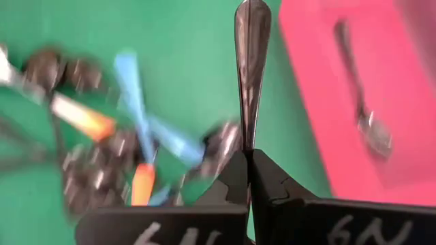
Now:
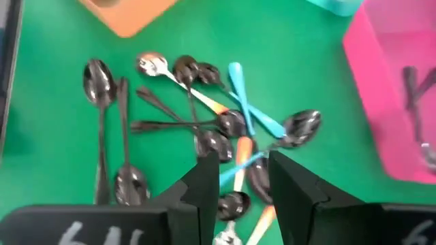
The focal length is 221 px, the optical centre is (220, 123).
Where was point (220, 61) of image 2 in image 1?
[106, 51]
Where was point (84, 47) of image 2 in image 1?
out of view
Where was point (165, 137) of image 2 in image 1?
[10, 181]
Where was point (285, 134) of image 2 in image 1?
[202, 158]
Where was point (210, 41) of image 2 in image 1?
[90, 23]
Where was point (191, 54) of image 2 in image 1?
[57, 44]
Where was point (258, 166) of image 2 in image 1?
hidden
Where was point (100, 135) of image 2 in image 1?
out of view
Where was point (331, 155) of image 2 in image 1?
hidden
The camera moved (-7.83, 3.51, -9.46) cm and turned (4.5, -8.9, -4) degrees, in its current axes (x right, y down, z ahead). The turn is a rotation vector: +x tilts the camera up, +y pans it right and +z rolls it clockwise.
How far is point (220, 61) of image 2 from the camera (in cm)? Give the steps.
In image 1: (106, 51)
Lens distortion: small
Corrected for the turn = (106, 51) rotated by (-4.5, 8.9, 4) degrees = (153, 68)
Disparity in x = 153 − 220 = -67 px
Pixels from centre = 153 − 220 = -67 px
Depth = (focal length × move right − pixels from centre × move ahead) / disparity = (221 × (-7.83) − (-67) × (-9.46)) / (-67) = (-1730.43 − 633.82) / (-67) = -2364.25 / (-67) = 35.3 cm
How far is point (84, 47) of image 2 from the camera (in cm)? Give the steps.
In image 1: out of view, so can't triangulate
Depth ≈ 34.7 cm
